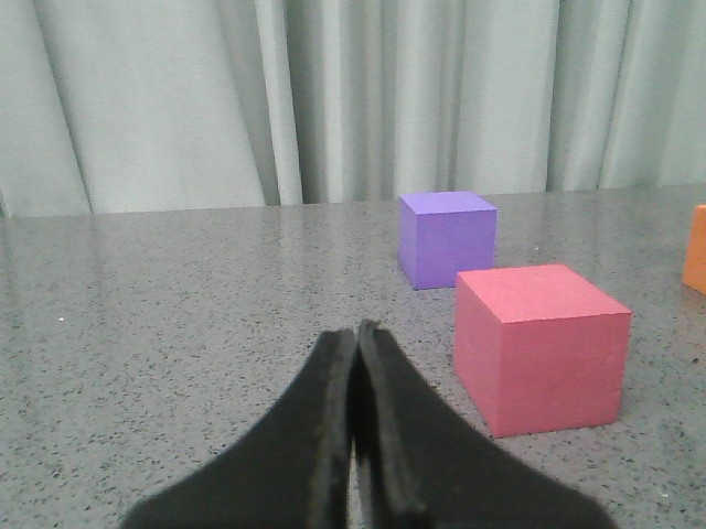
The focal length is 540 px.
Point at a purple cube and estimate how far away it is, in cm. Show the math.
Location: (447, 228)
Endpoints: (399, 240), (494, 240)
Size in pixels = 494 - 399 = 95 px
Real size: about 7.5 cm
Depth = focal length * real size / size in pixels = 540 * 7.5 / 95 = 42.6 cm
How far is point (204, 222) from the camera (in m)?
0.591
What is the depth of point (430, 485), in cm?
6.2
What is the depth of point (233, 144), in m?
0.624
